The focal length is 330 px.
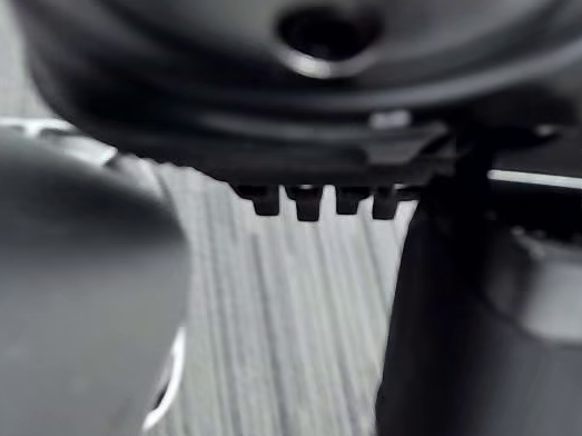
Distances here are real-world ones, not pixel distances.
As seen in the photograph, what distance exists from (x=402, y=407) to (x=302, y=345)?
0.555 m

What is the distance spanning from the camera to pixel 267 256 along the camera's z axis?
0.604 meters

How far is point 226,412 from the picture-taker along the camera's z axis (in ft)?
1.749

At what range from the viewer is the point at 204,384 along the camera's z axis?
21.01 inches

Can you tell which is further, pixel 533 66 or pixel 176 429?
pixel 176 429

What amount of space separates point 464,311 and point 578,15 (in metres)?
0.042

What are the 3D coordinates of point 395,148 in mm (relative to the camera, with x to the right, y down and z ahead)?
(18, -12, 57)

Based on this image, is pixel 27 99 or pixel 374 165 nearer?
pixel 374 165

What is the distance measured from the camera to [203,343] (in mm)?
546

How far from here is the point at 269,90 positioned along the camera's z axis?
0.050 m

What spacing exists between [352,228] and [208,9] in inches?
25.56

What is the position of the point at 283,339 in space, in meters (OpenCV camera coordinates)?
(-0.012, 0.214, 0.577)

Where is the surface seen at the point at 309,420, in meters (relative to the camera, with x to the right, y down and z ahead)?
(0.034, 0.349, 0.562)

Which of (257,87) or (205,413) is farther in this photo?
(205,413)

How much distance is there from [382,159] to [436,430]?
0.047 meters

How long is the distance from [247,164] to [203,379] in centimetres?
55.4

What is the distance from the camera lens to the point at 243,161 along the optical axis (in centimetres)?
6.4

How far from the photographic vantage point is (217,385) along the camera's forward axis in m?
0.539

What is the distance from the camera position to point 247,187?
0.097 meters

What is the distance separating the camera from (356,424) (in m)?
0.578

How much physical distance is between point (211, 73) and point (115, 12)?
0.043ft
